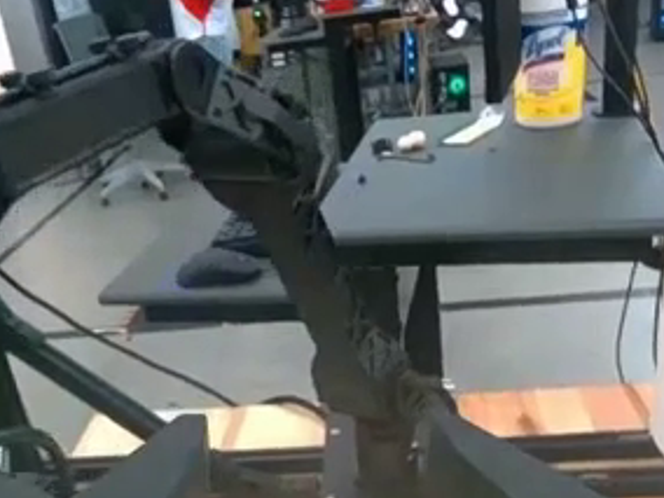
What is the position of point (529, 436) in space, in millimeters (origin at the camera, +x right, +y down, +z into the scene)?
(195, 187, 764)

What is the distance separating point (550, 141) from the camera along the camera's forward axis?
4.085 feet

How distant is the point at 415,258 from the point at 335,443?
0.293m

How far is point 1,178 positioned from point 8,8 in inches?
217.52

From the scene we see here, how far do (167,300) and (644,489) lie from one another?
0.657m

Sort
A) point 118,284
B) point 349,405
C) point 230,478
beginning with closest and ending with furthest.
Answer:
point 349,405 → point 230,478 → point 118,284

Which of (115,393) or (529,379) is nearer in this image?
(115,393)

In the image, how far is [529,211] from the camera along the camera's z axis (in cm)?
98.1

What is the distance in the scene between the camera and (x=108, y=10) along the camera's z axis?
5244 millimetres

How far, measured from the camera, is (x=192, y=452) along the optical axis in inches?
3.47

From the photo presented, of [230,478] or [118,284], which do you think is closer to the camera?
[230,478]

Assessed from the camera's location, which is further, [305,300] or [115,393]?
[115,393]

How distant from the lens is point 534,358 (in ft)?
8.419

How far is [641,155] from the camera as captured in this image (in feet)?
3.672

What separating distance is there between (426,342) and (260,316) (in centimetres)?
34.0

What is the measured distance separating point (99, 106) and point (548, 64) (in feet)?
3.446

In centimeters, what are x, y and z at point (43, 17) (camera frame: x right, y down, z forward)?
(-194.4, -155.2, 505.7)

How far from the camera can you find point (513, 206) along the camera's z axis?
100.5cm

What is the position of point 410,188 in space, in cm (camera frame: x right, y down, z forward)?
(10.8, -8.4, 111.1)

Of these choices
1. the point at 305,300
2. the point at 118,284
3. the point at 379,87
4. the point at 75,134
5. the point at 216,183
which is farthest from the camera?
the point at 379,87

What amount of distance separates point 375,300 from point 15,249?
3.622 metres

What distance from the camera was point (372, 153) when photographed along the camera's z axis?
51.87 inches

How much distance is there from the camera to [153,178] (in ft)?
16.658
